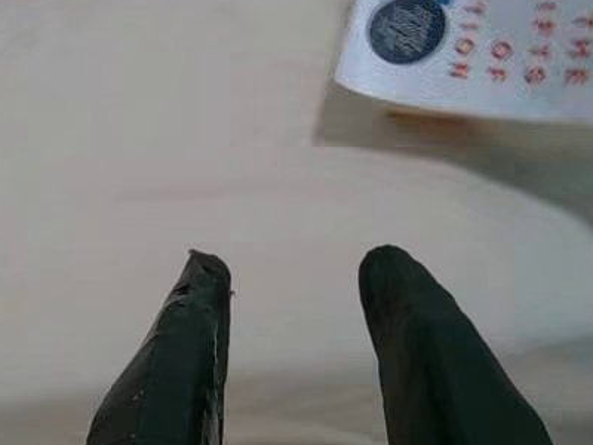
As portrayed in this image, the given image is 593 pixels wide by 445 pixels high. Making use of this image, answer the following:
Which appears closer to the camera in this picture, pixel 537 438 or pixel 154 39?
pixel 537 438

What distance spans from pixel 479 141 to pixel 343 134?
2.31 inches

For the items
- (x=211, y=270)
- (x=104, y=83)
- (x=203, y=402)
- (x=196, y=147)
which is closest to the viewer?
(x=203, y=402)

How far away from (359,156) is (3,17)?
0.27 meters

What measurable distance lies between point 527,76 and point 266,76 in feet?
0.41

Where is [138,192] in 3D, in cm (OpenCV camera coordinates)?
(-7.2, -1.4, 26.9)

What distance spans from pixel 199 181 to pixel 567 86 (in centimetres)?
15.5

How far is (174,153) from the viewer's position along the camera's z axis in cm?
28.3

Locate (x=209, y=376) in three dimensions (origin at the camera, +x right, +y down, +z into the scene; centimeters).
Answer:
(-1.0, 1.8, 7.1)

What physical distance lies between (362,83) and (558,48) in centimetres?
7.9

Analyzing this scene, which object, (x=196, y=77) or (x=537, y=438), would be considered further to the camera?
(x=196, y=77)

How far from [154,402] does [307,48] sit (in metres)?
0.29

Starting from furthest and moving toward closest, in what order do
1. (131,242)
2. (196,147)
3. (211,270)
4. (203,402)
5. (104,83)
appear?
(104,83), (196,147), (131,242), (211,270), (203,402)

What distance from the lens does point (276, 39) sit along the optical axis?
33.8 centimetres

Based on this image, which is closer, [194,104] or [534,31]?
[534,31]

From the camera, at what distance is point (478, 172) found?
10.20 inches

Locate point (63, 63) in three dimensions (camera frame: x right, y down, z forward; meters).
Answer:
(-0.137, -0.093, 0.341)

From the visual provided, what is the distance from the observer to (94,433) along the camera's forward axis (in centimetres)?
6.8

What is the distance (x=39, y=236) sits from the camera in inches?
10.04

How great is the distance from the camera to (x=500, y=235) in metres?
0.24

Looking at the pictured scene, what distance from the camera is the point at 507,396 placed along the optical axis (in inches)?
2.85

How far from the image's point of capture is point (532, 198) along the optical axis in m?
0.25

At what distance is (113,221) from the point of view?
0.849 ft
